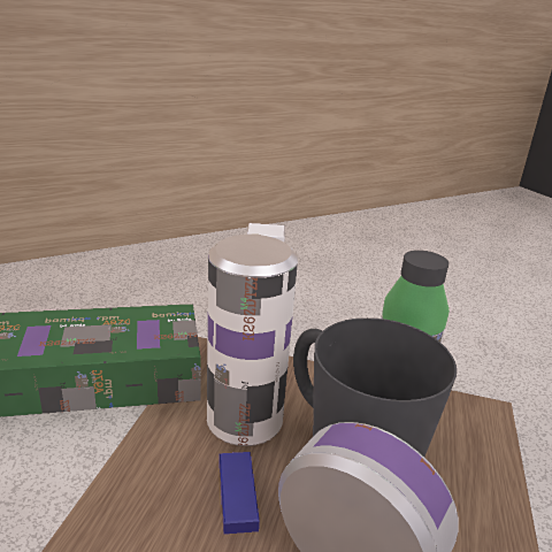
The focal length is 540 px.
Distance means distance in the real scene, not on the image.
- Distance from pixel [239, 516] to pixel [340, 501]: 7.6 centimeters
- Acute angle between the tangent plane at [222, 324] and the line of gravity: 0 deg
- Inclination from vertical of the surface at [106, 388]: 0 deg
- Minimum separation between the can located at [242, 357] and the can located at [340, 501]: 5.2 centimeters
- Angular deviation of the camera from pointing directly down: 63 deg
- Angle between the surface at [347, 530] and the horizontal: 90 deg
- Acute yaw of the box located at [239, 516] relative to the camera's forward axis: 10 deg
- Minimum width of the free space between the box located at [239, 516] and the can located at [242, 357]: 1.0 centimeters
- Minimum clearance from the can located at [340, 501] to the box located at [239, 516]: 1.9 centimeters
